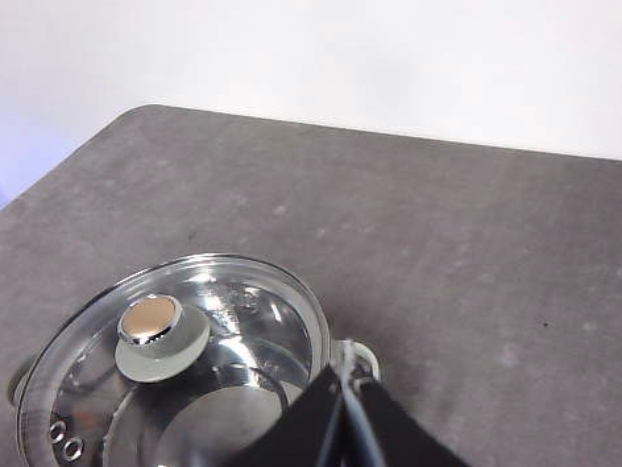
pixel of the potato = not in the image
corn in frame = nope
which farther the surface at 302,137 or the surface at 546,337 = the surface at 302,137
camera depth of the lid at 177,368 = 419 millimeters
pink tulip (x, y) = no pink tulip visible
